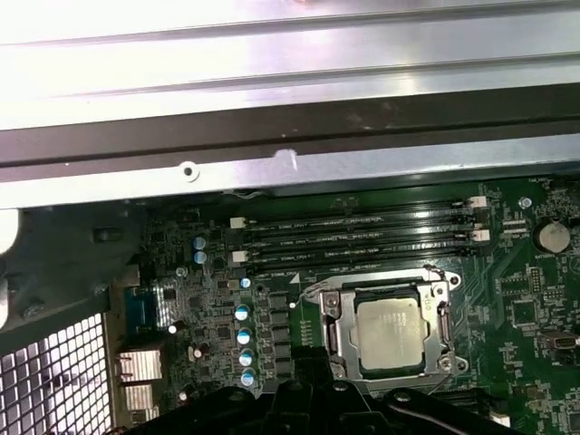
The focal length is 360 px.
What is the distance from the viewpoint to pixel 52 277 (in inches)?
4.74

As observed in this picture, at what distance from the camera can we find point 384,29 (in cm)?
26.0

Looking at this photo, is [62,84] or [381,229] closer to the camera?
[381,229]

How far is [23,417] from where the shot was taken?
13.3 cm

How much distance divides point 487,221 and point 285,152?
200 millimetres

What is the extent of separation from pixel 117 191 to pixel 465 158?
0.082 meters

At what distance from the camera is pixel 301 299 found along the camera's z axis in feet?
0.762

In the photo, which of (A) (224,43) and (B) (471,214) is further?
(A) (224,43)

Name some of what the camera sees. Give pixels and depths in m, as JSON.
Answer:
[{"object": "socket", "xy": [331, 331], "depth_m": 0.227}, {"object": "case wall", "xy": [272, 172], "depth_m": 0.084}, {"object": "cpu", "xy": [391, 335], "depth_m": 0.225}]

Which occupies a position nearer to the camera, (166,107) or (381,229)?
(381,229)

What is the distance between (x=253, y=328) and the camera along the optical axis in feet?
0.760

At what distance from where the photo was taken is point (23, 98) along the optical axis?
25.5 centimetres

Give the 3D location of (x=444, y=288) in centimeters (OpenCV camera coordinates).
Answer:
(10.0, 4.3, 22.8)

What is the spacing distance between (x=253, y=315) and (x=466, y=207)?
0.151 metres

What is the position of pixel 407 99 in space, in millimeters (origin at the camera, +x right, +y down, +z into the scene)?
(28, -28, 83)

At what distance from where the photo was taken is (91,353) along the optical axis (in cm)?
18.2

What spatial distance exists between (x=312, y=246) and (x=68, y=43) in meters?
0.227

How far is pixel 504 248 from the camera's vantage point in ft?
0.768
